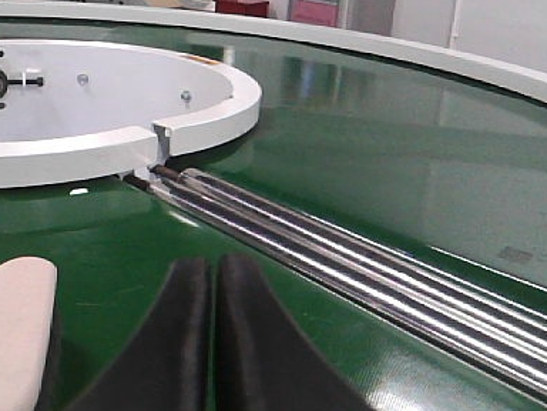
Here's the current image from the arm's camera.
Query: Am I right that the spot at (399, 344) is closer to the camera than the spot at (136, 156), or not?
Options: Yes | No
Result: Yes
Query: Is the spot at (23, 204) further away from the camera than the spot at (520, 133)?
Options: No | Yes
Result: No
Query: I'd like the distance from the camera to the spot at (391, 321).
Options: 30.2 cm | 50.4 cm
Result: 50.4 cm
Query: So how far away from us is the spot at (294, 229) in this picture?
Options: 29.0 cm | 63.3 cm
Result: 63.3 cm
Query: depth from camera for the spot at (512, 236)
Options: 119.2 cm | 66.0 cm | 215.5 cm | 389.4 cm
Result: 66.0 cm
